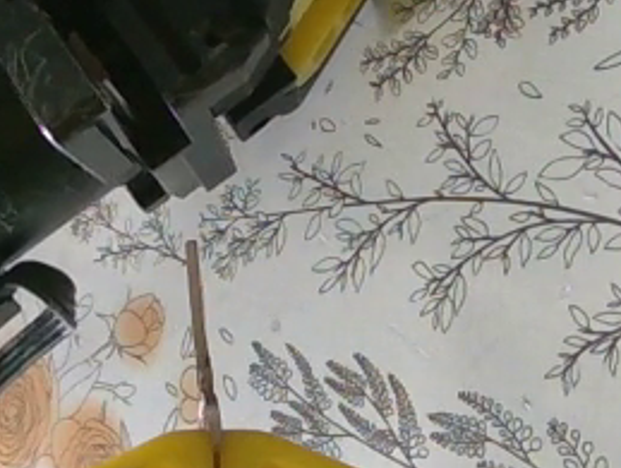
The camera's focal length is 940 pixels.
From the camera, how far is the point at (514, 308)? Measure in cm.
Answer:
About 18.4cm
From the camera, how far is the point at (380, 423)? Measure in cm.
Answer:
About 19.7cm
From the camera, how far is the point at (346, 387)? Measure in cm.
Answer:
About 20.4cm
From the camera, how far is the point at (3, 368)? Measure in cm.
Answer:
About 20.7cm
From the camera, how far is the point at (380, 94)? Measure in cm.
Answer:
About 21.3cm
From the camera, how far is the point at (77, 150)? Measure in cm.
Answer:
About 13.3cm
